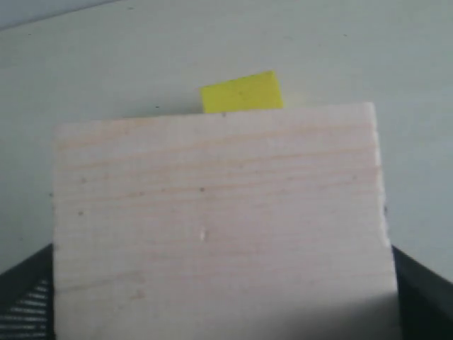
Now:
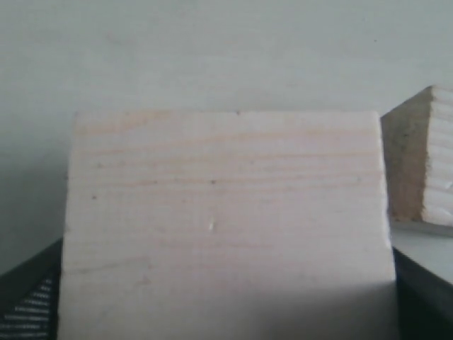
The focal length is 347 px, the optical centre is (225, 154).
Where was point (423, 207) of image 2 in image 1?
out of view
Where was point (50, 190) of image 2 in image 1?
out of view
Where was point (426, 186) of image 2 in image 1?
out of view
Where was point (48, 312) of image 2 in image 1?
on the gripper
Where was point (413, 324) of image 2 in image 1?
on the gripper
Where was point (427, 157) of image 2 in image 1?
out of view
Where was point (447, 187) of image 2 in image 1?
out of view
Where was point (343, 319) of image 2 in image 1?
on the gripper
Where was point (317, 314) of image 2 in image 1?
on the gripper
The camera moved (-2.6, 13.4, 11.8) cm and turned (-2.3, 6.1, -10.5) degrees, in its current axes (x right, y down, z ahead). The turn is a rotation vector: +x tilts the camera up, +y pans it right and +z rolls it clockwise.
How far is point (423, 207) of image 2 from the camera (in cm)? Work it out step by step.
Match in image 1: out of view, so can't triangulate
Depth by eye ≈ 11.8 cm
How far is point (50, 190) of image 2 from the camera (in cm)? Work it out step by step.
Match in image 1: out of view, so can't triangulate
Depth by eye ≈ 16.7 cm
